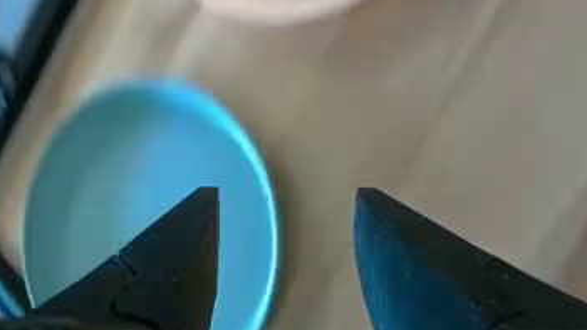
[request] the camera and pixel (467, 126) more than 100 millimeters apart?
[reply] Yep
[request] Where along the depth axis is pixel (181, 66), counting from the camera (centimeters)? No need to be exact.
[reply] 34 centimeters
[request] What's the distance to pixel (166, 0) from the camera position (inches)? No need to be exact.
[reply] 13 inches
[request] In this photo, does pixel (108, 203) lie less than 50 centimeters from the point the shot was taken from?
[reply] Yep
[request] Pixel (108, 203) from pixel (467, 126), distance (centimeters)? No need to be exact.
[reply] 22 centimeters
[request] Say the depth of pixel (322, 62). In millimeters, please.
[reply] 299 millimeters
